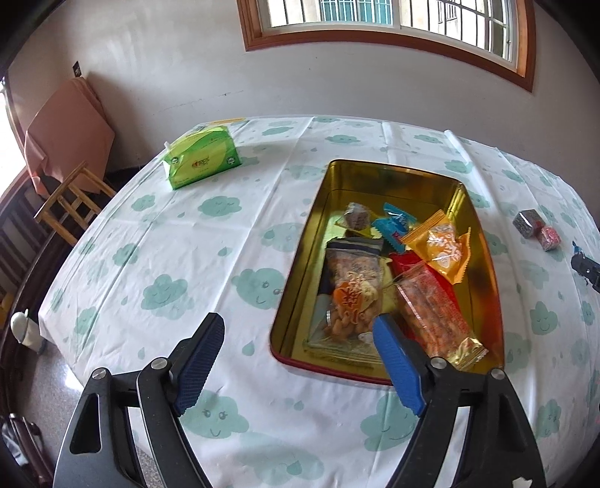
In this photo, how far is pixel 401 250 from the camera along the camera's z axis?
0.220 meters

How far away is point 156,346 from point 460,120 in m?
1.400

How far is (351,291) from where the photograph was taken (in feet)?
0.544

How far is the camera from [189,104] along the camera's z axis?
1.142 metres

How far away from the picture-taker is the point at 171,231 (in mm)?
292

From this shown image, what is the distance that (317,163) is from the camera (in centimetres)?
35.4

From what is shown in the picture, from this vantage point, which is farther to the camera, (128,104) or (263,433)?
(128,104)

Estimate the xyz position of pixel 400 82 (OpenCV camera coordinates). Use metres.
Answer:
(0.488, -0.830, 0.799)

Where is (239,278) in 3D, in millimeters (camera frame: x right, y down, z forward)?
(-61, 24, 232)

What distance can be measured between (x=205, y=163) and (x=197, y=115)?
1.246 meters

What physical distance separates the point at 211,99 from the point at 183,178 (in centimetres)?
116.4

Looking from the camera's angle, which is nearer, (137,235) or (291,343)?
(291,343)

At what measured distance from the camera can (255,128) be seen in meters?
0.493

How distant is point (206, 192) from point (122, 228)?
17.1 centimetres

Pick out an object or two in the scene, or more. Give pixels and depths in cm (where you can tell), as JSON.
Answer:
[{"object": "orange pack", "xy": [438, 247], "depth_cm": 19.2}, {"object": "clear peanut bag", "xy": [353, 289]}]

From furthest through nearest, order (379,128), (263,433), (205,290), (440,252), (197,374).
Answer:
1. (379,128)
2. (205,290)
3. (440,252)
4. (263,433)
5. (197,374)

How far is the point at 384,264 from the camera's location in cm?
22.7

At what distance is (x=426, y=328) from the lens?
148mm
